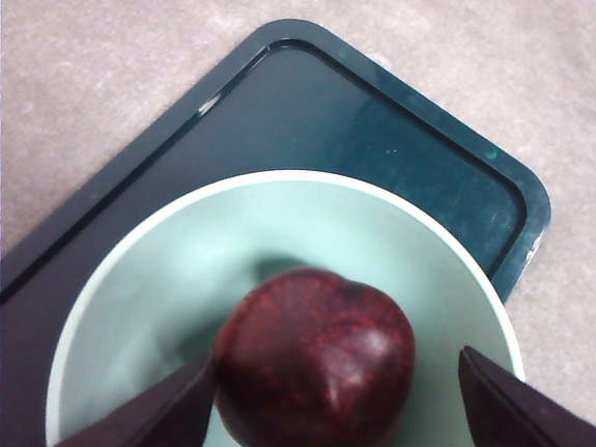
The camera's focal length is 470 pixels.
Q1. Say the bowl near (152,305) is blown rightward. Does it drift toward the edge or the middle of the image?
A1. The middle

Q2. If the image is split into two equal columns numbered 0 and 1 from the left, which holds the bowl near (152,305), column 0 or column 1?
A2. Column 0

